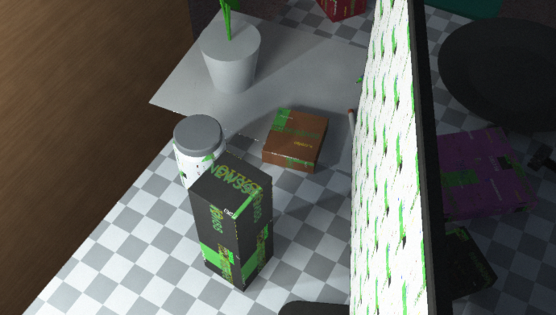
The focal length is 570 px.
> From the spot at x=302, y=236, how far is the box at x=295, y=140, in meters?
0.147
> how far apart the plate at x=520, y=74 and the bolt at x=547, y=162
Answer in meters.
0.194
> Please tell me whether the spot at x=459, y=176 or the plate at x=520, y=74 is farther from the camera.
plate at x=520, y=74
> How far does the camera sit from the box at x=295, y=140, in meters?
0.844
